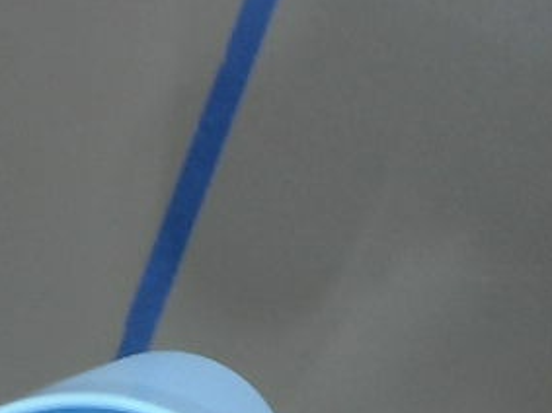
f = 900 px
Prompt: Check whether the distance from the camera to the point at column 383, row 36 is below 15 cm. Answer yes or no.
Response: no

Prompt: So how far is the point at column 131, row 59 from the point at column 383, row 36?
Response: ~7.8 cm

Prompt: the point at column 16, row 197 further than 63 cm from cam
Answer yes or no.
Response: no

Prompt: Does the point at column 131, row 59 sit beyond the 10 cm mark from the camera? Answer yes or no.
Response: yes

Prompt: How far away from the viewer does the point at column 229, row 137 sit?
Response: ~27.4 cm

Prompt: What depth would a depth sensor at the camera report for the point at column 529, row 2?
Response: ~25.6 cm

